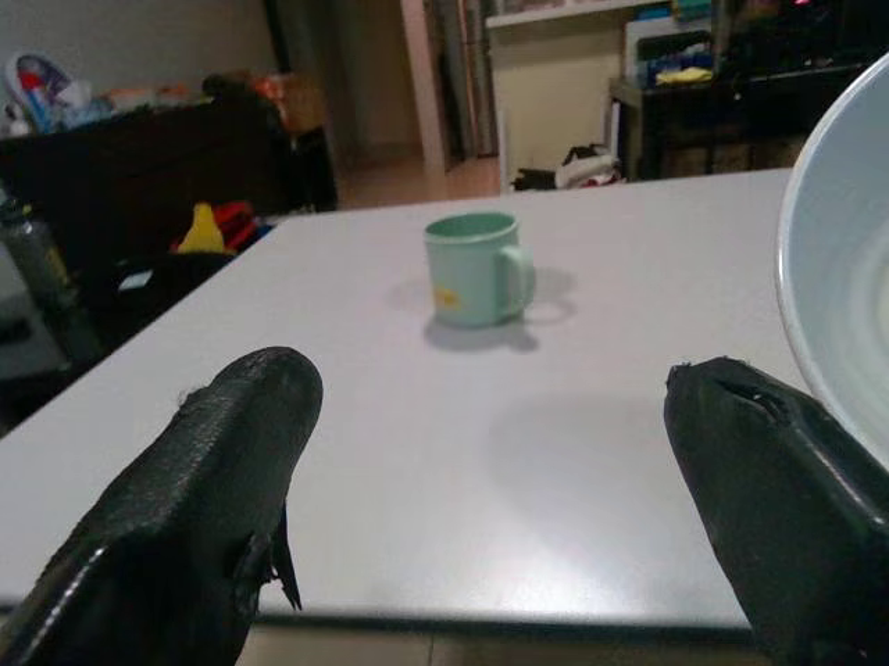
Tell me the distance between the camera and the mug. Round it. The z-distance from the camera to the mug is 42 cm.
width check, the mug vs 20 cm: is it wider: no
